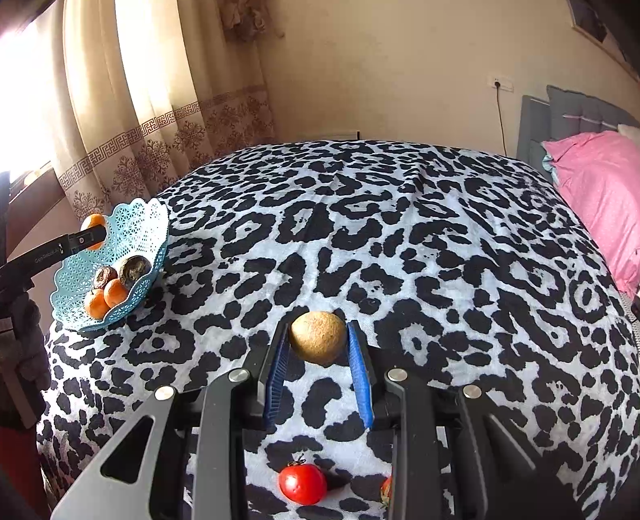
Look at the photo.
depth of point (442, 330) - 17 cm
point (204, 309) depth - 22 cm
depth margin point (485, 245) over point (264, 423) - 16 cm
